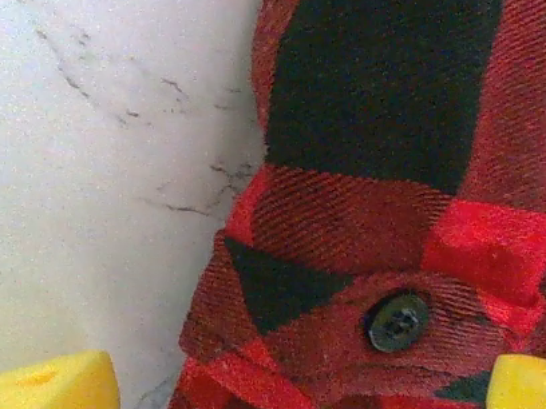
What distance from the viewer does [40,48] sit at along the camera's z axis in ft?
0.286

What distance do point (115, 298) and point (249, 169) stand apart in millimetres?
38

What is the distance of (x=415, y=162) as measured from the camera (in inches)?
3.55

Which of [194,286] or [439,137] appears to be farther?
[194,286]

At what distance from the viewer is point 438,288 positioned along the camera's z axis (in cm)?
9.3

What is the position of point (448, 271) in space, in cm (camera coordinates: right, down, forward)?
(3.2, 1.2, 9.4)

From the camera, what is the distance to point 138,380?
10.5cm

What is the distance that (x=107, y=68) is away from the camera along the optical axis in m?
0.094

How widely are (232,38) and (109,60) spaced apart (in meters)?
0.026

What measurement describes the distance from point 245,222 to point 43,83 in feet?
0.132

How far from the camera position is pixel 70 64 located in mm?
90

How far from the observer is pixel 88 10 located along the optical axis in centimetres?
9.1

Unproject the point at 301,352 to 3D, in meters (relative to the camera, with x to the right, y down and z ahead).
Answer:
(0.005, 0.025, 0.086)

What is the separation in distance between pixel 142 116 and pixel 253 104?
25 millimetres

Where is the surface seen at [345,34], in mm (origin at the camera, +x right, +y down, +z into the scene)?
(12, -29, 89)

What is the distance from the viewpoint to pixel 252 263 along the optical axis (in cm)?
8.8

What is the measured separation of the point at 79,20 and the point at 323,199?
51 mm

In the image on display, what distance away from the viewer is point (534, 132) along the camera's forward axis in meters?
0.095

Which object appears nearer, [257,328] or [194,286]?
[257,328]

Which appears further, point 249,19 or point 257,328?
point 249,19

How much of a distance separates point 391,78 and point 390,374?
54mm
